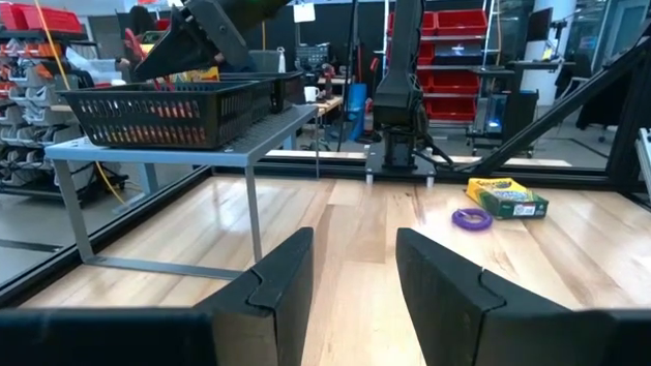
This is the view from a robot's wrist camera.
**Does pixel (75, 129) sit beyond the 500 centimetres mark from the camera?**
No.

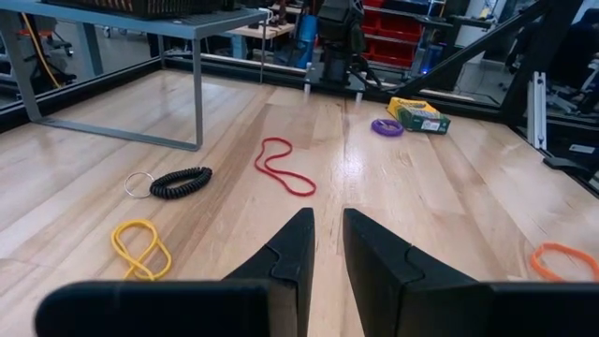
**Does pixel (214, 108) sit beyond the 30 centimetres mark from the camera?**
Yes.

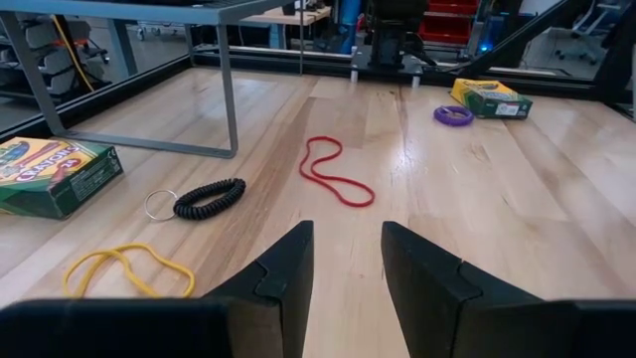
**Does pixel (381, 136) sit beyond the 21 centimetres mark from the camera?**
Yes.

